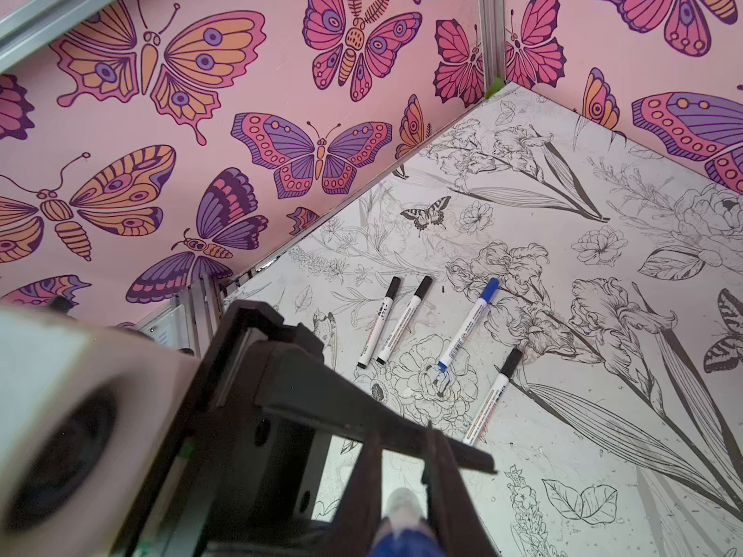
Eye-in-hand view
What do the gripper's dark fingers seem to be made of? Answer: Black plastic
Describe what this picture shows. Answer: A black gripper reaches over a white surface printed with line-drawn flowers, where several markers lie, beside pink walls covered in colourful butterflies.
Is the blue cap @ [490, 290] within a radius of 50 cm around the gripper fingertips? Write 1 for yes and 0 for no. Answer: 1
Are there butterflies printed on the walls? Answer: Yes, there are
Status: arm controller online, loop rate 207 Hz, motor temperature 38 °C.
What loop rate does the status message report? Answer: The reported loop rate is 207 Hz.
